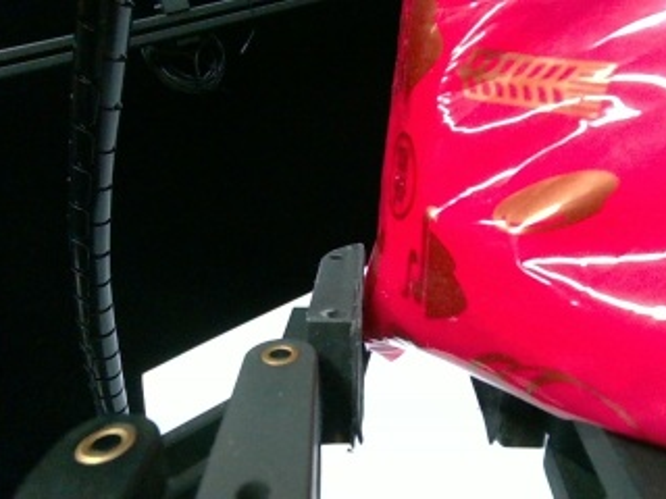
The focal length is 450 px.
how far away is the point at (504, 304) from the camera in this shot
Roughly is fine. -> Roughly 6 cm.
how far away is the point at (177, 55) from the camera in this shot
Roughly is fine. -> Roughly 74 cm.
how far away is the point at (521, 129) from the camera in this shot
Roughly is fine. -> Roughly 6 cm.
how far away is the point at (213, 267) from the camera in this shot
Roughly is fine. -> Roughly 87 cm.
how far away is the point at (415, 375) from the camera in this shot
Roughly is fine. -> Roughly 30 cm.
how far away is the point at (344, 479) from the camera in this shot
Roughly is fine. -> Roughly 24 cm.
